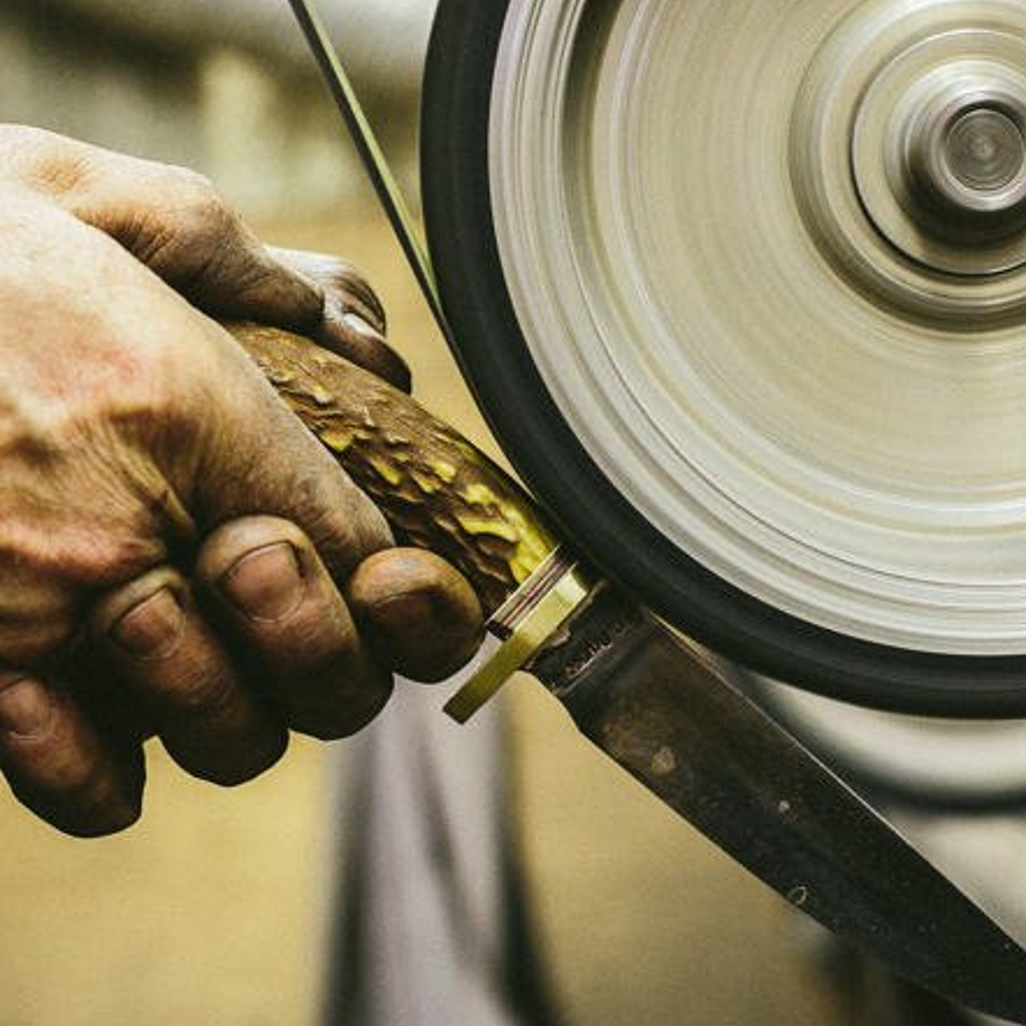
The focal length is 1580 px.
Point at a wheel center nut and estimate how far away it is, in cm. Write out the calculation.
Position in the image: (973, 161)
Endpoints: (964, 237), (983, 80)
Span in the image = √((983 - 964)² + (237 - 80)²) = 158 px
Actual span ≈ 3.4 cm
Distance from the camera = focal length × actual span / span in the image = 1580 × 3.4 / 158 = 34.0 cm
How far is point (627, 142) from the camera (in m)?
0.345
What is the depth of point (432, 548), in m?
0.360
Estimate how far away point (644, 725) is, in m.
0.350
